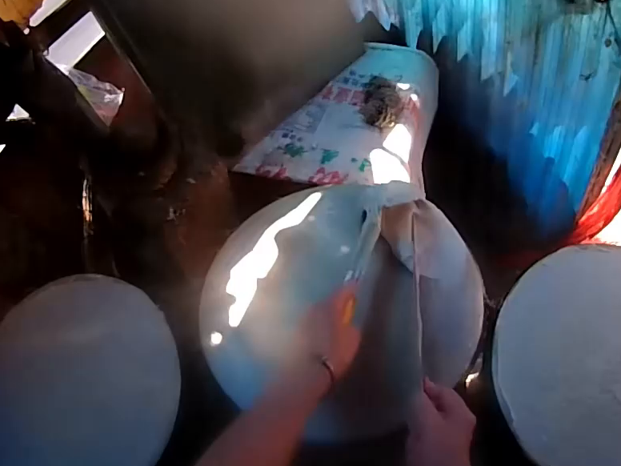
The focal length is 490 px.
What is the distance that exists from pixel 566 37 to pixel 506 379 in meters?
0.71

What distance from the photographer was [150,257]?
958mm

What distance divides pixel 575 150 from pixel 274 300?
34.84 inches

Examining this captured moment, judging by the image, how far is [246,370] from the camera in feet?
1.99

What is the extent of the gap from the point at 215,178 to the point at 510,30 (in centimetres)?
68.5

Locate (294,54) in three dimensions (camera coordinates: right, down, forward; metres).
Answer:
(-0.033, -0.370, 0.979)

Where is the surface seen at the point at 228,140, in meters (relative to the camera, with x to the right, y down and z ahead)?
(-0.161, -0.181, 0.949)

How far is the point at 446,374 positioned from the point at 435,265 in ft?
0.47

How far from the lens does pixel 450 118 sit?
1213mm

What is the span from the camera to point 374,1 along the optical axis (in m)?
1.04

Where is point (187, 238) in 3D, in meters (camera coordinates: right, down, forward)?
(-0.223, 0.011, 0.880)

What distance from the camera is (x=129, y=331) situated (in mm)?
644

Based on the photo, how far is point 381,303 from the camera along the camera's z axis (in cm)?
60.6

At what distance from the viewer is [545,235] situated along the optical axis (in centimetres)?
137.3

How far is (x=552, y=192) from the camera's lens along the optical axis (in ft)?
4.08

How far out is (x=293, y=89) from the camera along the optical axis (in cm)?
101.5
